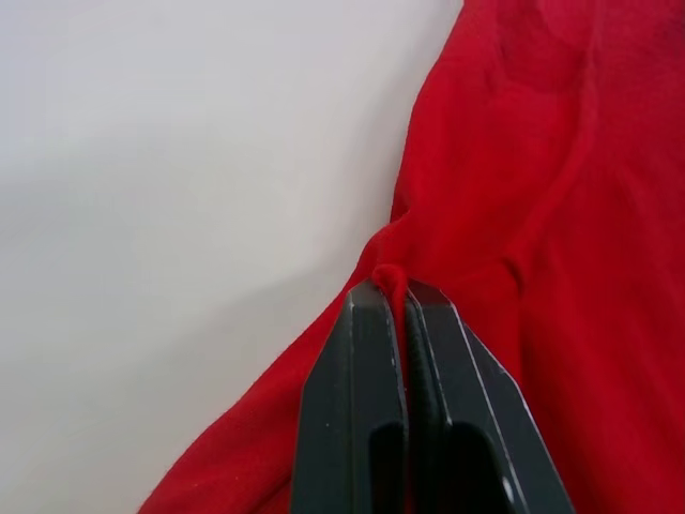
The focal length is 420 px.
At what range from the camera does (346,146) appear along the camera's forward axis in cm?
13.4

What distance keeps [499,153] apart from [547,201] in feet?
0.067

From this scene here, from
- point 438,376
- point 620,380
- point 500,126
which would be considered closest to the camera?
point 438,376

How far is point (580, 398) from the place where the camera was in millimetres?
91

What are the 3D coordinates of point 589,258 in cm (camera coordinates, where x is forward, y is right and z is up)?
(11.8, 7.0, -0.1)

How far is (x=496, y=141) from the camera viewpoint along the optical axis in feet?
0.431

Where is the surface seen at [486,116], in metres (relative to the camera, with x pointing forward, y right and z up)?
(0.138, 0.047, 0.046)

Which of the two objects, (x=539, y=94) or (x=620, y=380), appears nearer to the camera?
(x=620, y=380)

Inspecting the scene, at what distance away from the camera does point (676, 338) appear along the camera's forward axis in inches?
4.17

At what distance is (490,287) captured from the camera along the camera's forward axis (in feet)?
0.327

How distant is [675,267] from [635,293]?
0.017 m

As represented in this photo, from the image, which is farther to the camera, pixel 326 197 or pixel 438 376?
pixel 326 197

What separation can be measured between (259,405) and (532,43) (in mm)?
162

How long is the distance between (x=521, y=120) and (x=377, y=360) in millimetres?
112

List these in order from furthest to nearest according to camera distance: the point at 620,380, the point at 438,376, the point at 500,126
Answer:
the point at 500,126
the point at 620,380
the point at 438,376

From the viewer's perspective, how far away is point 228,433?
0.276 feet

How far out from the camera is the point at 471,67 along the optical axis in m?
0.149

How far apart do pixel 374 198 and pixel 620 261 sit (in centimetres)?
7.2

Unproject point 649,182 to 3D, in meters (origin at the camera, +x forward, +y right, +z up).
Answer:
(0.133, 0.098, 0.023)

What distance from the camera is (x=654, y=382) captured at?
0.098m

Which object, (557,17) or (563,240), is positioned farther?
(557,17)

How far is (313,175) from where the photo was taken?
13.0 cm

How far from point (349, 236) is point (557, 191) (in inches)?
2.58
